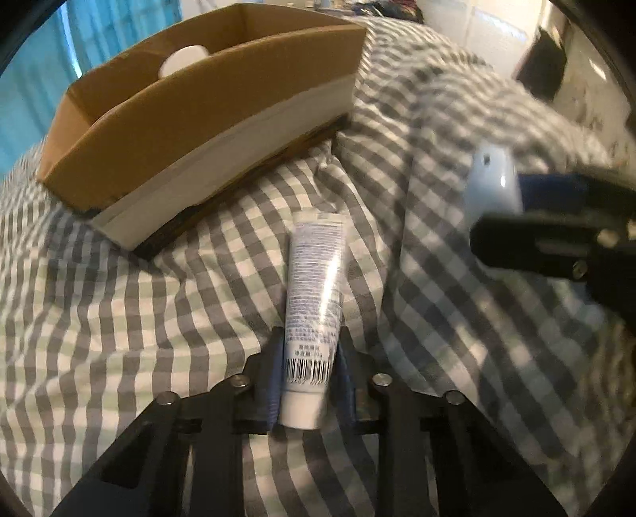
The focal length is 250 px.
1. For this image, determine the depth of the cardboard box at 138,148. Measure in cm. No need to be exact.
8
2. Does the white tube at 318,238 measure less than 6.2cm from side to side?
Yes.
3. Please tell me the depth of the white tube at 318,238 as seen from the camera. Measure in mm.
129
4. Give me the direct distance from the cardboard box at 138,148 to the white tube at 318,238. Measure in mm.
105
